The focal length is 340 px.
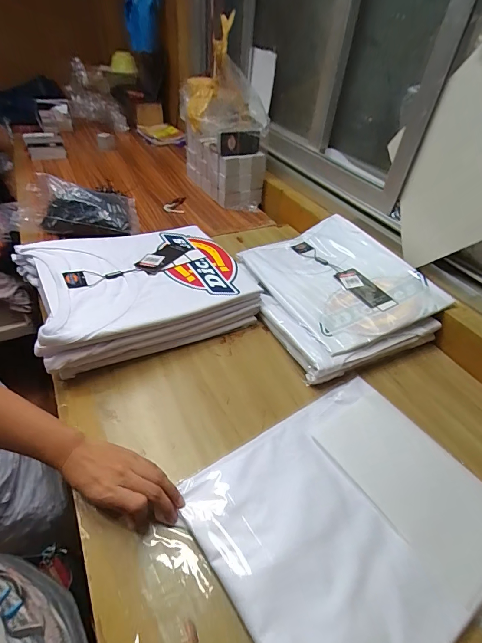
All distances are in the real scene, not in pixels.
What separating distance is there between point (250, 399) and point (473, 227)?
1.448 feet

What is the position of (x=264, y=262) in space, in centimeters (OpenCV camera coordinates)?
(4.8, -12.0, 70.6)

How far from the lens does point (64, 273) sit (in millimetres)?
532

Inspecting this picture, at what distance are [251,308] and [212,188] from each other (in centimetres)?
56.0

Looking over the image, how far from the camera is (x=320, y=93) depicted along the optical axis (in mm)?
867

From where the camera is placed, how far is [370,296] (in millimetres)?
623

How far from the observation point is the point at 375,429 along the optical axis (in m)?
0.456

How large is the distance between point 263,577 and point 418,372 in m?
0.402

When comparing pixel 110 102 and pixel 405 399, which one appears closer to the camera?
pixel 405 399

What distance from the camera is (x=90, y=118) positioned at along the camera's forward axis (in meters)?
1.481

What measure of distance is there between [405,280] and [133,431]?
0.536m

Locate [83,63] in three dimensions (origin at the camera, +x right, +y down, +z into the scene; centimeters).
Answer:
(-63.8, -103.9, 138.7)

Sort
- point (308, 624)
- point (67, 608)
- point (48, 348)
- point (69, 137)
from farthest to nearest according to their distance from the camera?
1. point (69, 137)
2. point (48, 348)
3. point (67, 608)
4. point (308, 624)

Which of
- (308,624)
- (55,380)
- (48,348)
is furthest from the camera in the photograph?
(55,380)

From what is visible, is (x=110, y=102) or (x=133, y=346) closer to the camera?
(x=133, y=346)

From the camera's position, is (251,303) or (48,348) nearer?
(48,348)

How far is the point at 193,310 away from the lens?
53.0cm

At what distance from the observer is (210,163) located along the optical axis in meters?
0.969

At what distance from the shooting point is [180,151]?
4.884 feet

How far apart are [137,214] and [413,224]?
2.152 feet

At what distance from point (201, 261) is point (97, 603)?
49.7 centimetres

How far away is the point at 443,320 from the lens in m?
0.595

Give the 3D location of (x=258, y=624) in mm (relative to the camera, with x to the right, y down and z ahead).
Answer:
(16, 271, 294)
